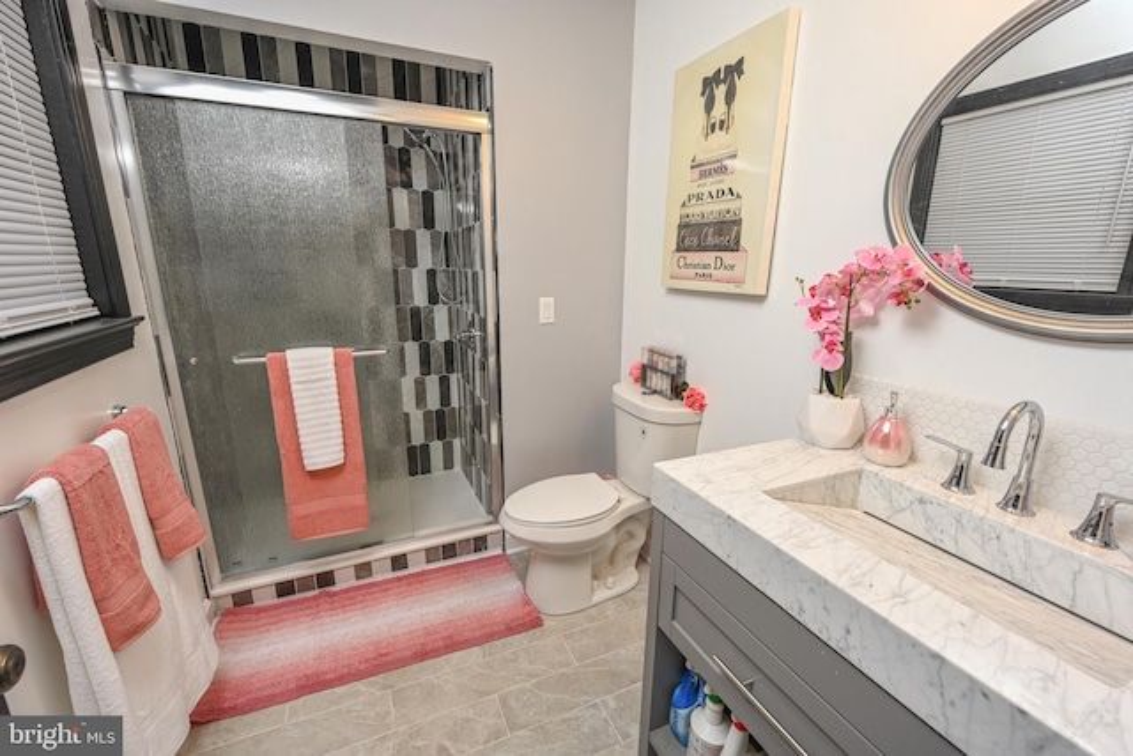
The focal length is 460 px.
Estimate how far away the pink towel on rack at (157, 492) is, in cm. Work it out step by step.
Edge pixels: (123, 412), (191, 552)
True size: about 38.4 cm
Size in pixels = sqrt((191 - 123)^2 + (552 - 412)^2) = 156 px
Distance from the camera = focal length * true size / size in pixels = 460 * 38.4 / 156 = 113.2 cm
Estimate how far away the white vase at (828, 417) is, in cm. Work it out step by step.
Edge pixels: (798, 421), (865, 421)
True size: about 15.9 cm
Size in pixels = 865 - 798 = 67 px
Distance from the camera = focal length * true size / size in pixels = 460 * 15.9 / 67 = 109.2 cm
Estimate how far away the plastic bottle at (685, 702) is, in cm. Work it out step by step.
Edge pixels: (695, 672), (675, 737)
True size: about 16.4 cm
Size in pixels = sqrt((695 - 675)^2 + (737 - 672)^2) = 68 px
Distance from the camera = focal length * true size / size in pixels = 460 * 16.4 / 68 = 110.9 cm
